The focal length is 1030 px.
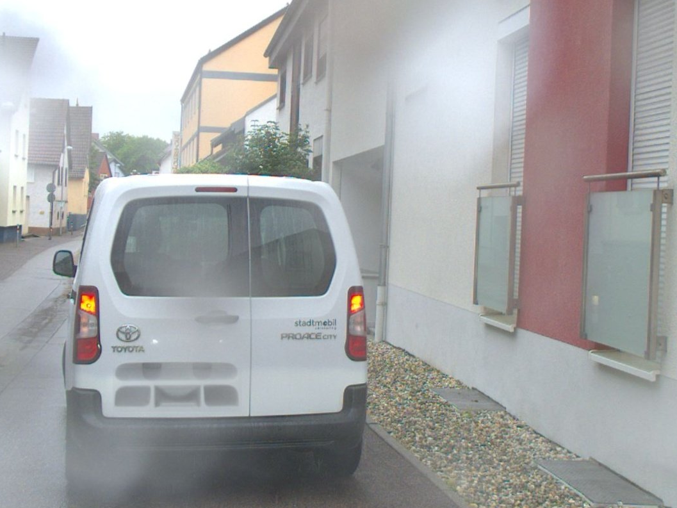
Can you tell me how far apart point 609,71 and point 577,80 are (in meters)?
0.55

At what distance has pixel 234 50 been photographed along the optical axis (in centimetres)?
5375

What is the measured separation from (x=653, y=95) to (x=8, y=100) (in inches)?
1922

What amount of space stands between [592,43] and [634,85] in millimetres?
550

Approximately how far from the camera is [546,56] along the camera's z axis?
829 cm

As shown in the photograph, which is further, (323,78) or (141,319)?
(323,78)

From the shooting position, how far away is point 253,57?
177ft

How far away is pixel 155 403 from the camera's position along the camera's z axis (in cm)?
563

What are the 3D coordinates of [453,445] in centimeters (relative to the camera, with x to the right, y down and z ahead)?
(84, 134, 770)

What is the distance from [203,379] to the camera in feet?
18.6

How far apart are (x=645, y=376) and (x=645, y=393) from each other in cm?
9

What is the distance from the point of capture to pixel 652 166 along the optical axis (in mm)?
6784

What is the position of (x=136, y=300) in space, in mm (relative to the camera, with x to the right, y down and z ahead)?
(-1110, 242, 5629)

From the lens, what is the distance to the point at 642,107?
6.94 m

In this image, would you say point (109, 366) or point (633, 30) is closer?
point (109, 366)

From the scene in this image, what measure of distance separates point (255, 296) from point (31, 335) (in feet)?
4.04

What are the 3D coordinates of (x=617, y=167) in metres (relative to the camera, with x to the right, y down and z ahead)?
(1.85, -0.55, 6.96)

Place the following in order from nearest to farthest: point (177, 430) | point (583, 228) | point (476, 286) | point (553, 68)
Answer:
point (177, 430)
point (583, 228)
point (553, 68)
point (476, 286)

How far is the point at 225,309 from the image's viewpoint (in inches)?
226

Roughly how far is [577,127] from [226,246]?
3.12 m

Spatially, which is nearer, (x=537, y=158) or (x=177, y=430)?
(x=177, y=430)

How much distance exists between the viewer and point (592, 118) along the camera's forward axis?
290 inches

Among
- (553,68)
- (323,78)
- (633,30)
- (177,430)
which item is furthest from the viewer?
(323,78)
